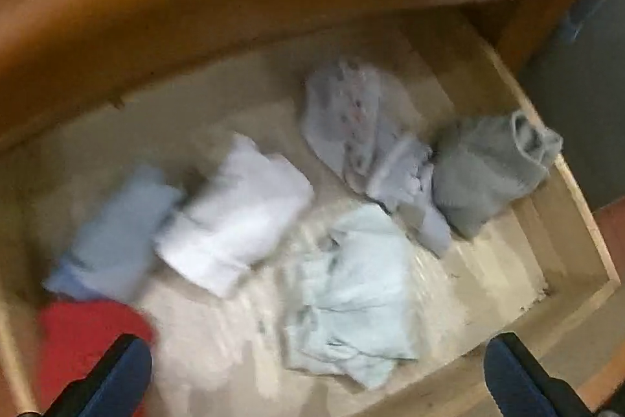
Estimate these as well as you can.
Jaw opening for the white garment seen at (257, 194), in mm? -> 54mm
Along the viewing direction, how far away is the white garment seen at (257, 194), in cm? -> 22.3cm
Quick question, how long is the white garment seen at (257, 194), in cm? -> 8.9cm
